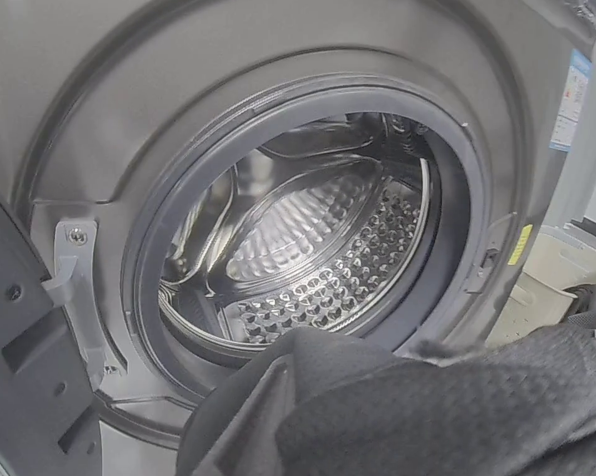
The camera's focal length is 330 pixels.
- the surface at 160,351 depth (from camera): 0.24 m.
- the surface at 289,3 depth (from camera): 0.15 m.
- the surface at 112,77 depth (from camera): 0.14 m.
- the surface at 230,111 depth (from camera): 0.17 m.
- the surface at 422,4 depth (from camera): 0.18 m.
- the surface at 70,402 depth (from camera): 0.15 m.
